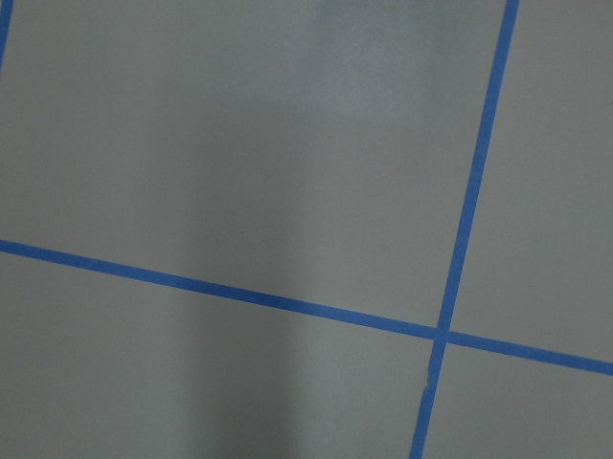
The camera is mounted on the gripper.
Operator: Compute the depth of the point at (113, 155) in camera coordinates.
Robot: around 35.9 centimetres
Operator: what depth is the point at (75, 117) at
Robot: around 35.9 centimetres
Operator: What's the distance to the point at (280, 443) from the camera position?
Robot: around 36.0 centimetres
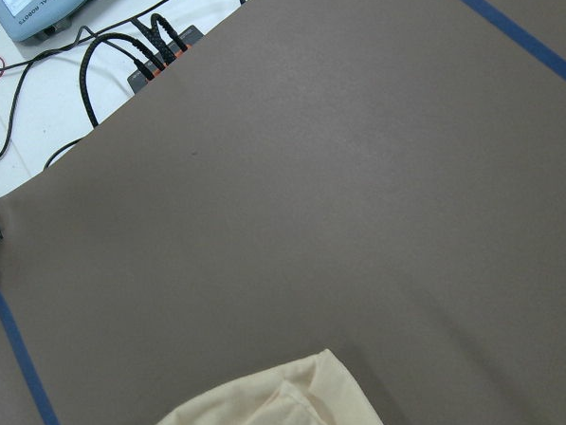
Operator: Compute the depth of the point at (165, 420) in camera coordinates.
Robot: around 27.0 centimetres
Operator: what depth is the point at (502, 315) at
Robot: around 23.8 centimetres
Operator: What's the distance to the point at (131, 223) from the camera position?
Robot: around 31.9 centimetres
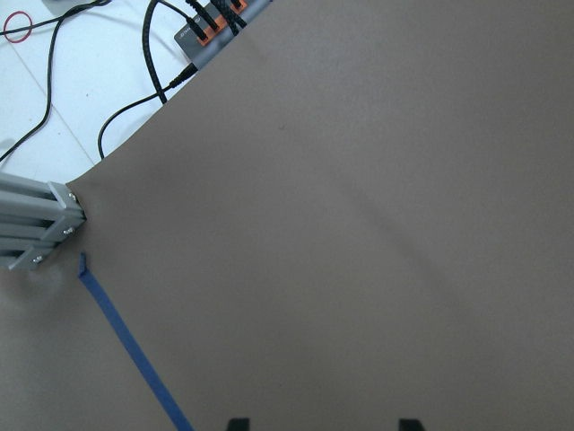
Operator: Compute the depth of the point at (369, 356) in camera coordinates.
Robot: around 26.4 centimetres
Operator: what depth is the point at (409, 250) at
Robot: around 26.7 centimetres
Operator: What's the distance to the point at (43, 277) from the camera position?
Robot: around 32.6 centimetres
